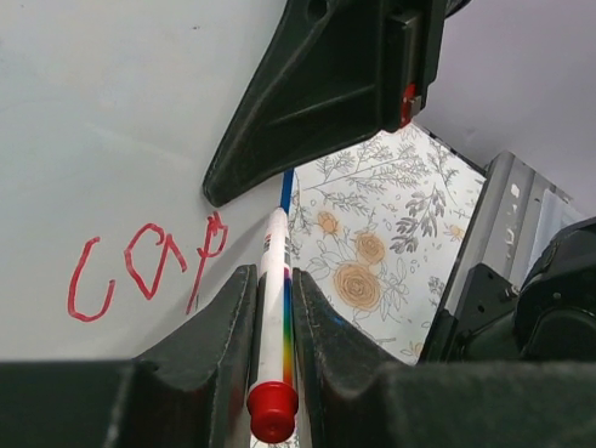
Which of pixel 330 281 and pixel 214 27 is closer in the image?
pixel 214 27

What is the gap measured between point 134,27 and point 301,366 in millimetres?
105

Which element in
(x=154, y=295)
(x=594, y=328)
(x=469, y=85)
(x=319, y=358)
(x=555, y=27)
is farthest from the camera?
(x=469, y=85)

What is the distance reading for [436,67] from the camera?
7.76 inches

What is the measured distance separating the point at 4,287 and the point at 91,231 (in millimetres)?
31

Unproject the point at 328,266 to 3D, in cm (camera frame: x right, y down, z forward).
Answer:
(2.2, 3.2, 35.6)

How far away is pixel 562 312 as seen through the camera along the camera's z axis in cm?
25.3

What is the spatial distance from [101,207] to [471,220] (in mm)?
388

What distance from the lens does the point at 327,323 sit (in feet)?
0.320

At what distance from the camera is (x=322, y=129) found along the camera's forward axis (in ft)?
0.641

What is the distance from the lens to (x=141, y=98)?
146 mm

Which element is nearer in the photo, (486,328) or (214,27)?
(214,27)

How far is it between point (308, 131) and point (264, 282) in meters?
0.078

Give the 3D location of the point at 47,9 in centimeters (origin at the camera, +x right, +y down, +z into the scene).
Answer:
(-6.2, -5.3, 11.5)

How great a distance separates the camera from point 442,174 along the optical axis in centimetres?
48.5

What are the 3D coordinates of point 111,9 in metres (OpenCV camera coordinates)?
(-0.051, -0.058, 0.126)

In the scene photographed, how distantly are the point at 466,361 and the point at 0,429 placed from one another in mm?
353

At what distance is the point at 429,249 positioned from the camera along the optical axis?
1.355 feet

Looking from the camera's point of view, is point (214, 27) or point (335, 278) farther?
point (335, 278)

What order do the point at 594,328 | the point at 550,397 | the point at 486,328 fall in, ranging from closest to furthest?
the point at 550,397 < the point at 594,328 < the point at 486,328

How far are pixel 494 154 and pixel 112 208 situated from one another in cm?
50.5

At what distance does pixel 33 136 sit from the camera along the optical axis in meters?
0.128

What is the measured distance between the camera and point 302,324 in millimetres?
97
